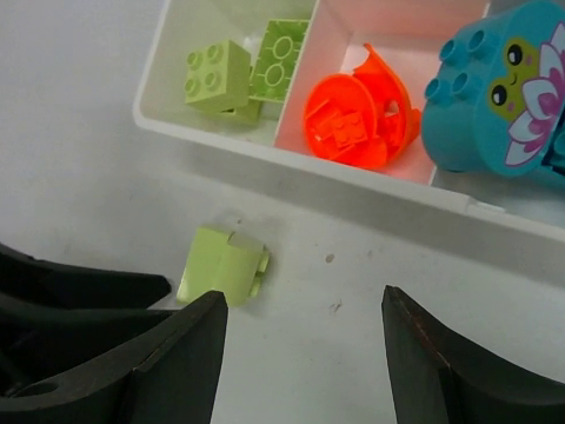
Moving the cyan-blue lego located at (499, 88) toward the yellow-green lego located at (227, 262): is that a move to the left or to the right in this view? left
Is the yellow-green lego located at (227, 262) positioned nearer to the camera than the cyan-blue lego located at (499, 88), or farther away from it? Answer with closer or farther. farther
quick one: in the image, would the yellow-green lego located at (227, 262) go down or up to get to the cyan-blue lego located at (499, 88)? up
